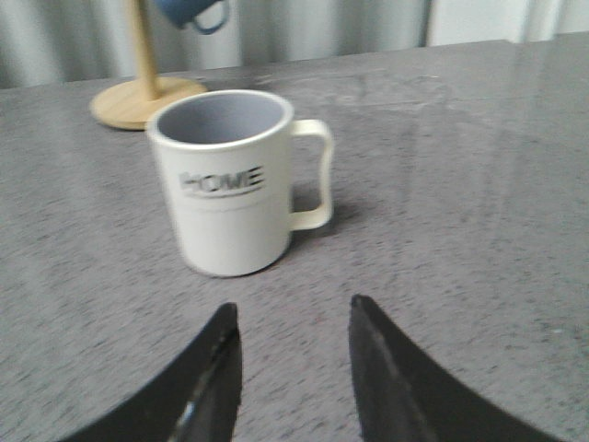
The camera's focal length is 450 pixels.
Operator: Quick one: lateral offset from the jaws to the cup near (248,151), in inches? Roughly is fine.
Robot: 1 inch left.
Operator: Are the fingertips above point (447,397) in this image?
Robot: Yes.
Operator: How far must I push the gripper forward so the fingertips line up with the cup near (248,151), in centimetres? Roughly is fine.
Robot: 13 centimetres.
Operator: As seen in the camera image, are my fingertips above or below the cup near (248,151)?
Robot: In the camera image, the fingertips are below the cup near (248,151).
